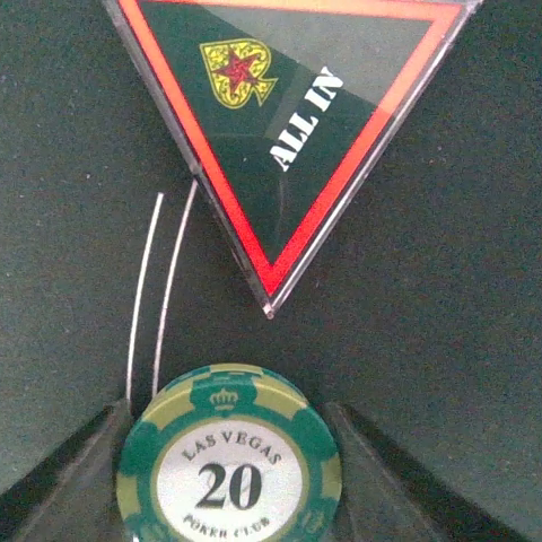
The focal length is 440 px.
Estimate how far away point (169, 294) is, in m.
0.09
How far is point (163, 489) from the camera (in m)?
0.08
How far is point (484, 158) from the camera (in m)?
0.09
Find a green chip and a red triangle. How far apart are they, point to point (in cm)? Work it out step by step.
Green chip: pixel (232, 457), depth ~ 7.7 cm
Red triangle: pixel (302, 237), depth ~ 8.3 cm
Gap across the image ~ 4.1 cm
Depth gap = 8.3 - 7.7 = 0.6 cm
Total distance = sqrt(gap across the image**2 + depth gap**2) = sqrt(4.1**2 + 0.6**2) = 4.1 cm
